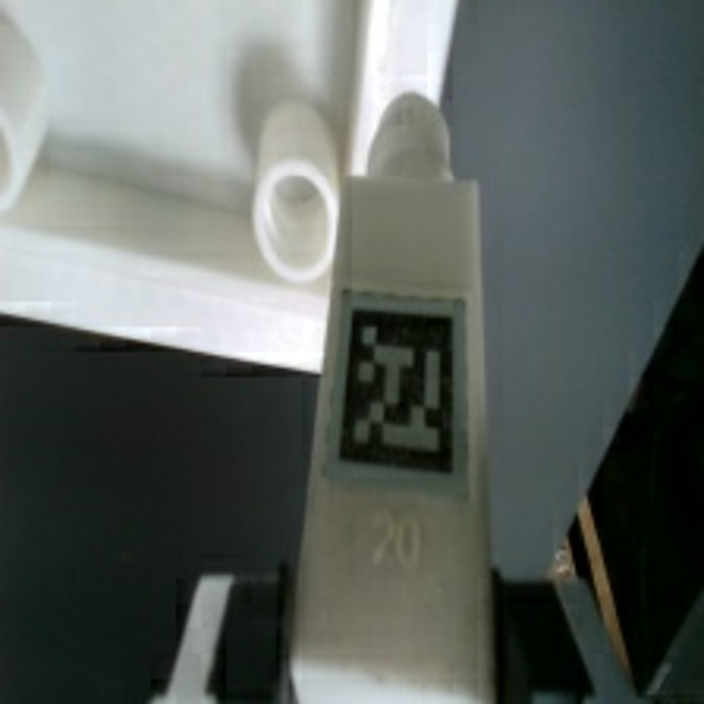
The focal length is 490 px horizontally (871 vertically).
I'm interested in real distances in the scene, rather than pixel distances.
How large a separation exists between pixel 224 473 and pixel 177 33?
152 millimetres

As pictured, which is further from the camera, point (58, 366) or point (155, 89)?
point (58, 366)

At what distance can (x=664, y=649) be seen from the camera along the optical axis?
1017 millimetres

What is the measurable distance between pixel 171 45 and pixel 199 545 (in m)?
0.192

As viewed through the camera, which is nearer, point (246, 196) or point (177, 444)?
point (246, 196)

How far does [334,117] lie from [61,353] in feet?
0.517

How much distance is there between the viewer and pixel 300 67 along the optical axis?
19.4 cm

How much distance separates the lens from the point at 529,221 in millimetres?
232

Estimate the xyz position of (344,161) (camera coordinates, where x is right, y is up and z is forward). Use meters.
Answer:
(-0.005, 0.043, 0.203)

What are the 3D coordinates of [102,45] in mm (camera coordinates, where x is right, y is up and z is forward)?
(-95, 63, 186)

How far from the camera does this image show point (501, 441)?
0.294m

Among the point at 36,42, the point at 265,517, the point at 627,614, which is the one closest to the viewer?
the point at 36,42

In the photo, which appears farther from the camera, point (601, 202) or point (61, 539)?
point (61, 539)

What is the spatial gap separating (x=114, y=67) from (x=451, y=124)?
134 millimetres

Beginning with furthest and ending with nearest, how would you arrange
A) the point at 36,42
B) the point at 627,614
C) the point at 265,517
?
1. the point at 627,614
2. the point at 265,517
3. the point at 36,42

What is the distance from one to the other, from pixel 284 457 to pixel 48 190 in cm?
14.2

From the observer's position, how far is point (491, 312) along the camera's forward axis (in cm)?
25.3

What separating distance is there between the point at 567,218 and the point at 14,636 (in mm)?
394

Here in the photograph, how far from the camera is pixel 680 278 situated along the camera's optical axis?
0.250 m

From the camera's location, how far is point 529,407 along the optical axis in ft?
0.926

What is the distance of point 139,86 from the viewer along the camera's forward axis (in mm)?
193

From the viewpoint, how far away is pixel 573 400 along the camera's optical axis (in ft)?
0.924

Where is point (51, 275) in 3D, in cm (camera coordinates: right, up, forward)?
(-11.9, 1.6, 19.5)
